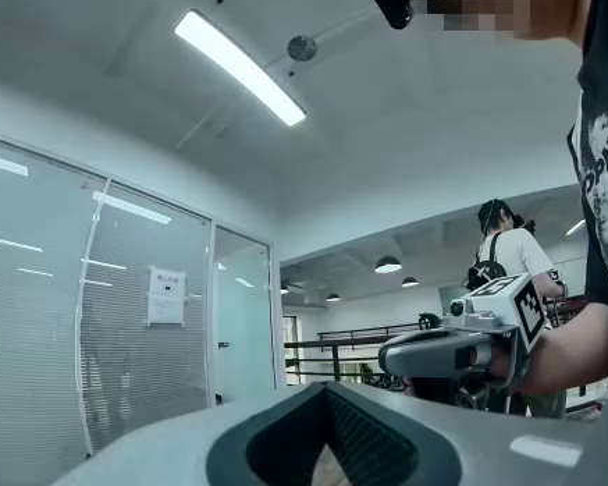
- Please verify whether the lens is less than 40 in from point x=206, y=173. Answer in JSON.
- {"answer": false}
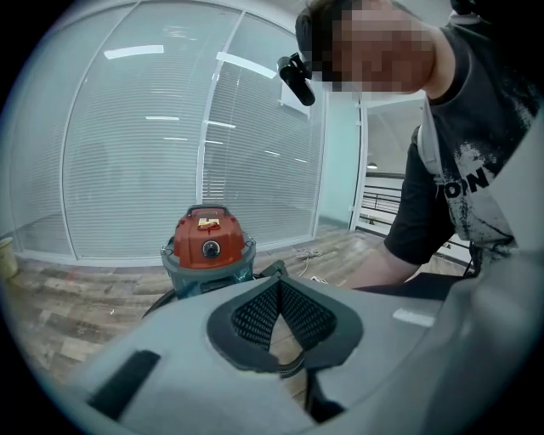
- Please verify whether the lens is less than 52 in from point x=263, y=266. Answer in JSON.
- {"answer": true}
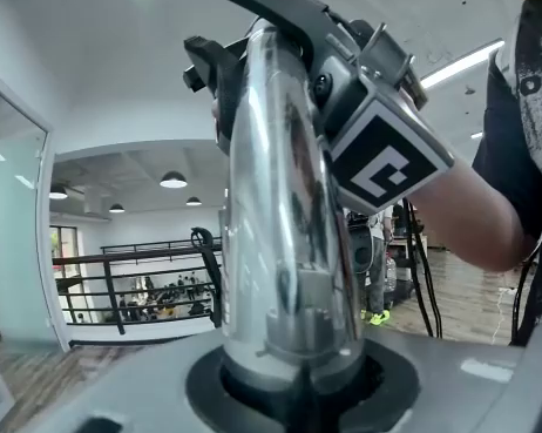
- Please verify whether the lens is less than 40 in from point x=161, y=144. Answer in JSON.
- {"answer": false}
